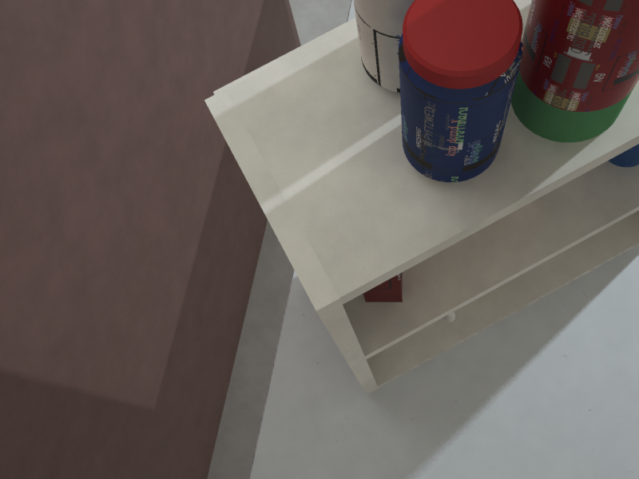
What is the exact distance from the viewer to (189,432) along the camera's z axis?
1.32m

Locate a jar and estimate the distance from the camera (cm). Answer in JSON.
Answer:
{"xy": [457, 83], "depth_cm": 33.2}

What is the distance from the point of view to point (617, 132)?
43.9 cm

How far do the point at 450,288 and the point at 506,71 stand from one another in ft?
1.10

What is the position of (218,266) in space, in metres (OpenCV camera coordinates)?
(-0.213, 0.056, 1.354)

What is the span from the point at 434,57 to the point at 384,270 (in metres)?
0.15

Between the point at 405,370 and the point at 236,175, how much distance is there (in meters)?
0.69

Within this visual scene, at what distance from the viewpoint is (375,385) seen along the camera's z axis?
81.7cm

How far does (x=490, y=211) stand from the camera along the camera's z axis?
43.2 centimetres

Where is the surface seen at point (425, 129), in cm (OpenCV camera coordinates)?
(6.3, -6.6, 38.3)

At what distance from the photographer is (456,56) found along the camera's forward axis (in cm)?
32.9

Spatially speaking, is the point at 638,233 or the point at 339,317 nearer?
the point at 339,317

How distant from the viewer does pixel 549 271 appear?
859 millimetres

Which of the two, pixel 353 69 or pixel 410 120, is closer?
pixel 410 120

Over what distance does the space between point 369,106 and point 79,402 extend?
639 mm

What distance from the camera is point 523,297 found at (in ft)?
2.79

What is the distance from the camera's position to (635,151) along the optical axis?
0.62m

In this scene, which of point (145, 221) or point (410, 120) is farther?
point (145, 221)
